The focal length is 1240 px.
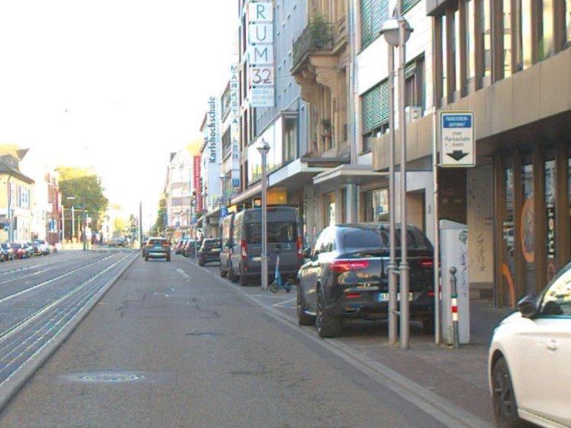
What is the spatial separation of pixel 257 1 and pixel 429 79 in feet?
121

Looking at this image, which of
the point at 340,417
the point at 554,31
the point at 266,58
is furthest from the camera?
the point at 266,58

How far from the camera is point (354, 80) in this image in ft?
138

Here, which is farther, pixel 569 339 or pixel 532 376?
pixel 532 376

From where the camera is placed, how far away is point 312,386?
13233 mm

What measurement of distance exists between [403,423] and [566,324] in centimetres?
236

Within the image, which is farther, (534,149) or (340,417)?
(534,149)

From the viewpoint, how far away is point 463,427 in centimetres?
1046

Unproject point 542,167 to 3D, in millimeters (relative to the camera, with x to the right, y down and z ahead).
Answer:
(4604, -794, 22997)

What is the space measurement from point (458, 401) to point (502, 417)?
5.70 ft

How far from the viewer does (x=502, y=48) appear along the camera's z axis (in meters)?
25.5

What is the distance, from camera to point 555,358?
8854 mm

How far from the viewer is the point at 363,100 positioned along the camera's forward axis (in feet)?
136

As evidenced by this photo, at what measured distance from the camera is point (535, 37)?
2293cm

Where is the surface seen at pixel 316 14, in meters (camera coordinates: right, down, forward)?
(1.21, -7.70, 50.71)

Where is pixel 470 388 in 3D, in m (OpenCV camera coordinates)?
(1.87, 1.70, 12.85)

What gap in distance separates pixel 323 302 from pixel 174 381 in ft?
19.6

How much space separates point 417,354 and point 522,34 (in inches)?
378

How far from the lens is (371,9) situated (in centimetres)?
3995

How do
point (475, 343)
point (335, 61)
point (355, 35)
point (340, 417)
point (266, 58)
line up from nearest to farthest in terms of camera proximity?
point (340, 417) < point (475, 343) < point (355, 35) < point (335, 61) < point (266, 58)

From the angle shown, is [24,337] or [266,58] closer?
[24,337]

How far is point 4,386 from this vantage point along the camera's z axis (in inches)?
475

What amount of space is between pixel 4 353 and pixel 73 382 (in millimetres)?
3171
